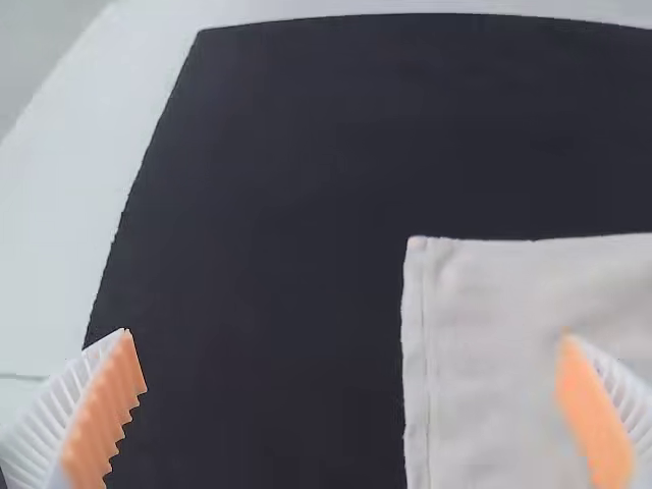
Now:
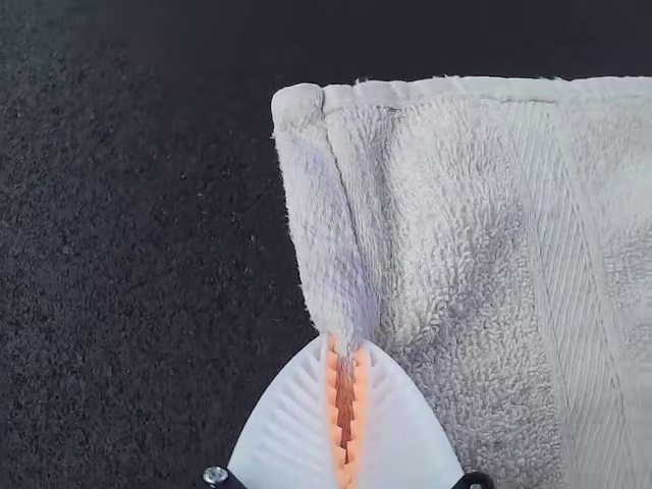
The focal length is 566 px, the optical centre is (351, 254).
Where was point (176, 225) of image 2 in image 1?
[363, 277]
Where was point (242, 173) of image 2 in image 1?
[391, 263]
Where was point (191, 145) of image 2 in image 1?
[371, 248]
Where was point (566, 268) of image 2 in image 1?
[510, 308]
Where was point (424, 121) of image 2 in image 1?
[464, 251]
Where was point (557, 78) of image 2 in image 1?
[527, 238]
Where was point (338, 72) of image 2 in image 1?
[433, 229]
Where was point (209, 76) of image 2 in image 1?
[379, 222]
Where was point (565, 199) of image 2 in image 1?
[515, 284]
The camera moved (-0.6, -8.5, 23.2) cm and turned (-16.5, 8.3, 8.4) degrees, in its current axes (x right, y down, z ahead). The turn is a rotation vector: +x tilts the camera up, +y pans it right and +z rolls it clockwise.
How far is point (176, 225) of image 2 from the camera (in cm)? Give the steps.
In image 1: (363, 277)
Lens distortion: too large to triangulate
Estimated depth: about 14.8 cm
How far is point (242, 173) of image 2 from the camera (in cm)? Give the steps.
In image 1: (391, 263)
Lens distortion: small
Corrected for the turn = (391, 263) rotated by (16.5, -8.3, -8.4) degrees = (297, 96)
Parallax in y = 96 - 173 = -77 px
Pixels from centre = 96 - 254 = -158 px
Depth = (focal length * move down - pixels from centre * move ahead) / parallax = (566 * (-8.5) - (-158) * 23.2) / (-77) = (-4811 - (-3665.6)) / (-77) = -1145.4 / (-77) = 14.9 cm
